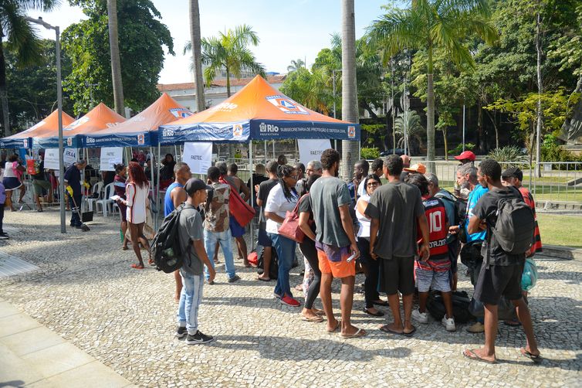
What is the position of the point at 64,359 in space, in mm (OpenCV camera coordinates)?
(-2255, 1641, 4488)

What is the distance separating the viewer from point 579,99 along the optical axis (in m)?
23.9

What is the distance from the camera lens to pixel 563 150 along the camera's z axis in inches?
987

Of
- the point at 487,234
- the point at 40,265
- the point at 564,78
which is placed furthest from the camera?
the point at 564,78

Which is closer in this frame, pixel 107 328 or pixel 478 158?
pixel 107 328

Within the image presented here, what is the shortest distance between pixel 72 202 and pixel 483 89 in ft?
109

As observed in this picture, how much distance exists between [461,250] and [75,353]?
4.21m

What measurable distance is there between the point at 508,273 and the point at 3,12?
26.0m

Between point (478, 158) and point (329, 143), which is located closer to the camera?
point (329, 143)

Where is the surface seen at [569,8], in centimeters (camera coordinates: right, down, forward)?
(1243, -829, 2014)

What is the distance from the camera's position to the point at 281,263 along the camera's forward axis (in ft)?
18.3

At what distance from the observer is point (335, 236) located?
443 centimetres

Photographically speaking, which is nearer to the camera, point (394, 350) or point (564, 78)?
point (394, 350)

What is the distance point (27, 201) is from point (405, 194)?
16.9 m

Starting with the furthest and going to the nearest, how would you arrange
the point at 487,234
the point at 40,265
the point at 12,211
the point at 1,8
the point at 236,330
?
the point at 1,8
the point at 12,211
the point at 40,265
the point at 236,330
the point at 487,234

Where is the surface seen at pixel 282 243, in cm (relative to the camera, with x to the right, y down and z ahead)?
(-10, 60, 554)

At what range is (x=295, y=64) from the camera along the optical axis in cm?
6806

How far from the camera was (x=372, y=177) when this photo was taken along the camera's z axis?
17.5 ft

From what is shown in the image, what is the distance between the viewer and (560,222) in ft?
34.9

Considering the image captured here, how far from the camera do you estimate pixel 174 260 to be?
443 cm

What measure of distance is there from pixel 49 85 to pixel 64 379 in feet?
161

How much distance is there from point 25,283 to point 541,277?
25.7ft

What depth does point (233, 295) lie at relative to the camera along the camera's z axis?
20.1 ft
